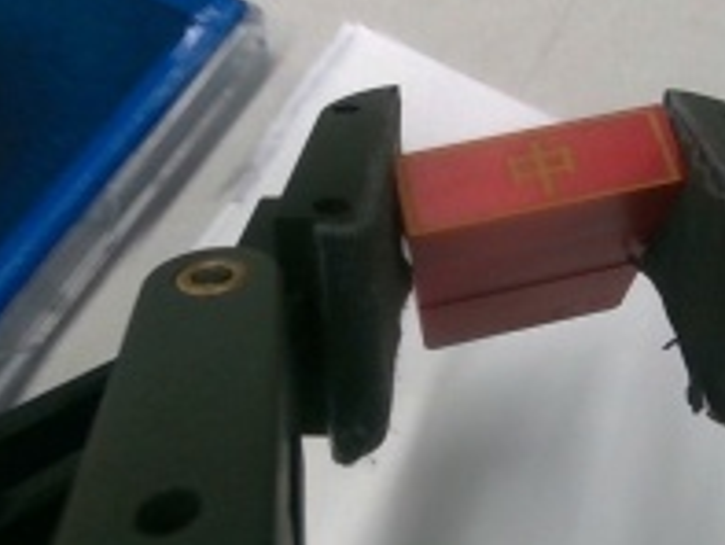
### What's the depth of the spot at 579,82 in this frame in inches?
7.1in.

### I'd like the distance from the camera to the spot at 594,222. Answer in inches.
3.3in.

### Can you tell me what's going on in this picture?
A dark gripper is holding a small red box with a gold character on it above a white sheet, with a blue object off to one side.

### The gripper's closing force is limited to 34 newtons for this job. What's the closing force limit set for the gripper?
The gripper's closing force is limited to 34 newtons.

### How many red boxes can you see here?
Just one

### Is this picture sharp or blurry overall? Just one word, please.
Blurry

